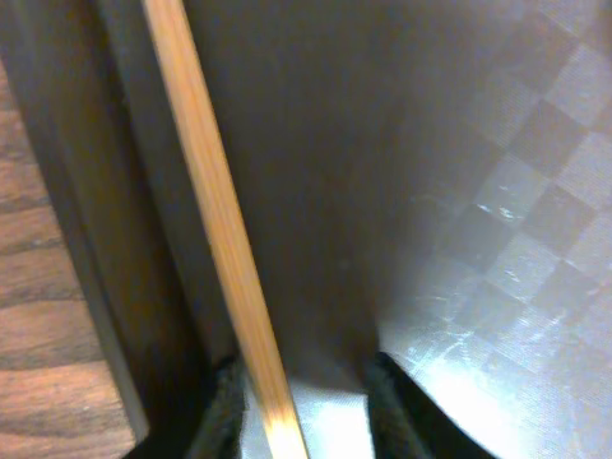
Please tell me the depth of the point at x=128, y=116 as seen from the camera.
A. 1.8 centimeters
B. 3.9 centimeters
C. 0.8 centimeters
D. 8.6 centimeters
D. 8.6 centimeters
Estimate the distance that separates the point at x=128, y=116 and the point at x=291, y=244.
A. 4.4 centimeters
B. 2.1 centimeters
A. 4.4 centimeters
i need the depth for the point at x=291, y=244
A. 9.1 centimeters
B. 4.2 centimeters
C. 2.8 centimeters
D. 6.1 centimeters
A. 9.1 centimeters
